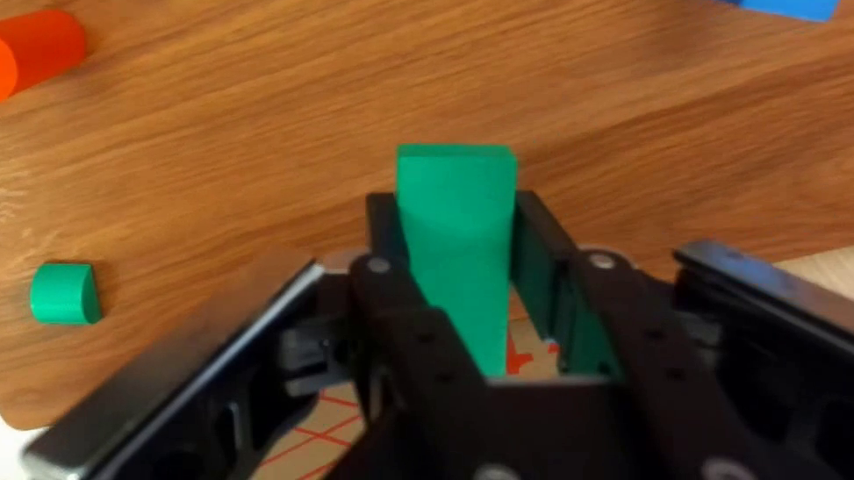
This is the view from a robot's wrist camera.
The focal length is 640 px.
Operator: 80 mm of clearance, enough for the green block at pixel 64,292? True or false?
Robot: true
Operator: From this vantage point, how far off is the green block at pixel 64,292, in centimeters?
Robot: 34.1 cm
